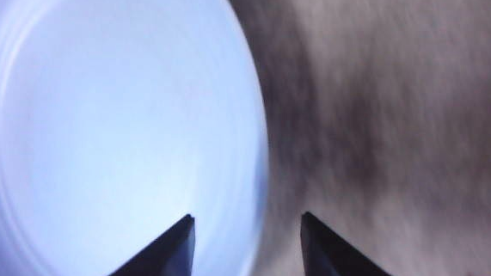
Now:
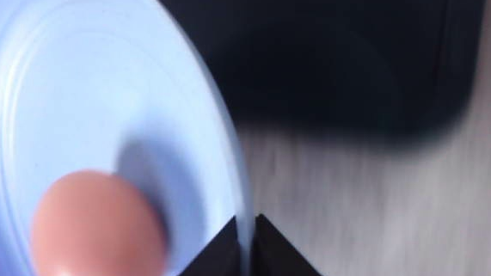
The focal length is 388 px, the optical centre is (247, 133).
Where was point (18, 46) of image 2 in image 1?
out of view
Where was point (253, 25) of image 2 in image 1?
out of view
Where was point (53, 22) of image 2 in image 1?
out of view
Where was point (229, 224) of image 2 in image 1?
on the gripper
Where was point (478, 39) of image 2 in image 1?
out of view
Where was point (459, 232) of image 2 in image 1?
out of view
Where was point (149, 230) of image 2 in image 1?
out of view
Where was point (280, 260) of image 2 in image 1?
on the gripper
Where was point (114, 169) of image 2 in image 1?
out of view
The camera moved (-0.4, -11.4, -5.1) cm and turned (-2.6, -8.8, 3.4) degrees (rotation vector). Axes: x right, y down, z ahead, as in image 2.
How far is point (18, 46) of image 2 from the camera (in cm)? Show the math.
Match in image 1: out of view, so can't triangulate
Estimated depth: about 18.0 cm
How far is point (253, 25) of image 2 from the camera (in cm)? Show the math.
Match in image 1: out of view, so can't triangulate
Estimated depth: about 19.9 cm
